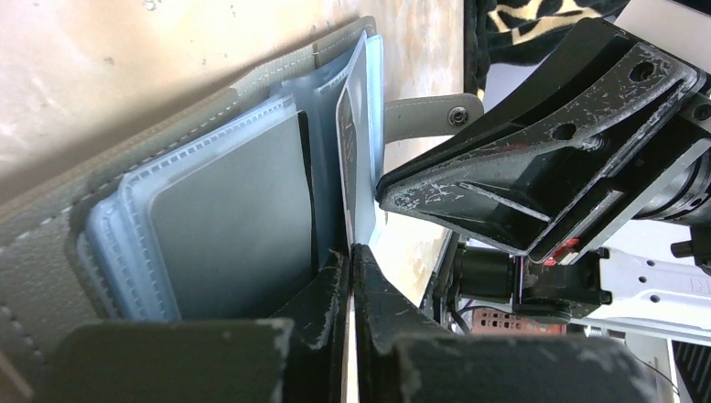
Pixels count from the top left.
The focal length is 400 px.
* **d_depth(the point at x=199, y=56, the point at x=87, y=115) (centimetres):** 2.2
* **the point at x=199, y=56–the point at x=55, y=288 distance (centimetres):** 5.5
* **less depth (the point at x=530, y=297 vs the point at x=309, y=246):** point at x=309, y=246
